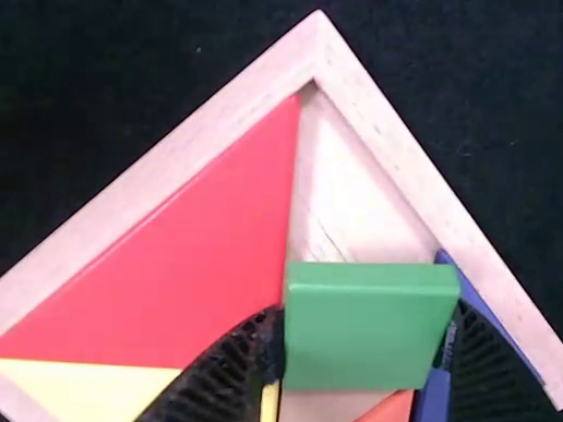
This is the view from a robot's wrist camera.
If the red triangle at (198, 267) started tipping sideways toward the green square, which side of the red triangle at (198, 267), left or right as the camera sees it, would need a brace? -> right
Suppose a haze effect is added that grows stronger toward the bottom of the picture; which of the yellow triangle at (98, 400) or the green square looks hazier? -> the yellow triangle
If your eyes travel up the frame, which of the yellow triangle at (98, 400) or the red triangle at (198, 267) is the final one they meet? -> the red triangle
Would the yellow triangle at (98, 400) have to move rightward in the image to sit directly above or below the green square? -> yes
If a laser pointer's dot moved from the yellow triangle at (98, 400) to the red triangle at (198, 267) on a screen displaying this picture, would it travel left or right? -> right
